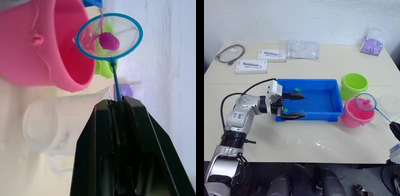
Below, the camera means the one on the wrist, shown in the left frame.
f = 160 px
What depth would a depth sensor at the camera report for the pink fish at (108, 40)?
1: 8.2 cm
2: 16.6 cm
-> 2
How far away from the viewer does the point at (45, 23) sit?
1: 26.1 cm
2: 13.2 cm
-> 2
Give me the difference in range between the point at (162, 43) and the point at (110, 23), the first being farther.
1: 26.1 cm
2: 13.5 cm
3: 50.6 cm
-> 3
